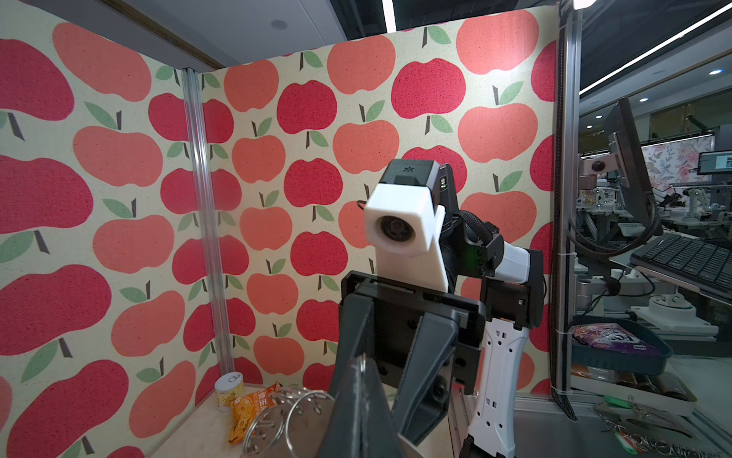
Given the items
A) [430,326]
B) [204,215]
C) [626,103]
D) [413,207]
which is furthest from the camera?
[204,215]

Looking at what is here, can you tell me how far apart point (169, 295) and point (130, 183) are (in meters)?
0.299

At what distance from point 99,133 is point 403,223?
2.629ft

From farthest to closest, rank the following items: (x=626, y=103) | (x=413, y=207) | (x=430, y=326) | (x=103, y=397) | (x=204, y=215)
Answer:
(x=204, y=215) → (x=103, y=397) → (x=626, y=103) → (x=430, y=326) → (x=413, y=207)

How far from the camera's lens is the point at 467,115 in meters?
0.664

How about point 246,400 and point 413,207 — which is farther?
point 246,400

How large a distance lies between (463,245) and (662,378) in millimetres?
856

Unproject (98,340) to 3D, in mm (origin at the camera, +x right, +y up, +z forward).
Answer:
(-579, -241, 568)

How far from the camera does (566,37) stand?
57.5 cm

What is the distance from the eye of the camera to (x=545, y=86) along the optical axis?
622 millimetres

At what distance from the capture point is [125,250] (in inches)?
24.89

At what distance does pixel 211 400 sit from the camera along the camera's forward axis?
769 mm

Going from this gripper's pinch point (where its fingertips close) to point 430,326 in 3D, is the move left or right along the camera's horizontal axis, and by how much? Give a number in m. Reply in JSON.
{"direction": "right", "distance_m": 0.042}

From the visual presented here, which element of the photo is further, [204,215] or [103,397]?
[204,215]

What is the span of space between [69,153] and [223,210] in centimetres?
36.4

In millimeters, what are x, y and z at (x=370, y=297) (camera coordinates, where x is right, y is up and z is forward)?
(7, -47, 175)

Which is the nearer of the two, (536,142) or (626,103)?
(626,103)

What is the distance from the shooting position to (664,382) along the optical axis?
65.7 cm

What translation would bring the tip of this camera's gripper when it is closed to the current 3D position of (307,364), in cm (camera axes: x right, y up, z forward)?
(-17.2, -38.2, 75.2)

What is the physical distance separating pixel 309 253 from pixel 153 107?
576 mm

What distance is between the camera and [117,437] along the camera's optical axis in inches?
23.09

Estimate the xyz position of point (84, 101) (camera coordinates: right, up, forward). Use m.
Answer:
(-0.614, 0.256, 0.571)

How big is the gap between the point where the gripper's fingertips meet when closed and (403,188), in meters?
0.081

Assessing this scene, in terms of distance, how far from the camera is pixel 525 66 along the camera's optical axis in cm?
62.6

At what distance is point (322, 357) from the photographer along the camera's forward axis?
0.831 meters

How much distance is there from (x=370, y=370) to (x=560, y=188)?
2.409ft

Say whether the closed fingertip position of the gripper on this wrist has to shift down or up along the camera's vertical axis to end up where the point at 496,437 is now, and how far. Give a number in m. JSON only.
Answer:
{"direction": "down", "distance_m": 0.267}
